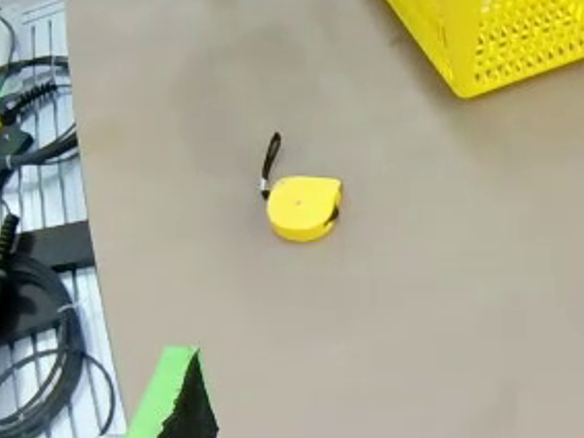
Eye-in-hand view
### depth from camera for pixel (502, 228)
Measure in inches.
24.4 in

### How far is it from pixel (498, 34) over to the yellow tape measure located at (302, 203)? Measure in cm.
22.8 cm

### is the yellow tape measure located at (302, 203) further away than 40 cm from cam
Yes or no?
yes

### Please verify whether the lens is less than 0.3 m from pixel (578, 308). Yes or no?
no

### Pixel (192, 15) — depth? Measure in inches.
34.3 in

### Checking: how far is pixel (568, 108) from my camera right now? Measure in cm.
68.5 cm

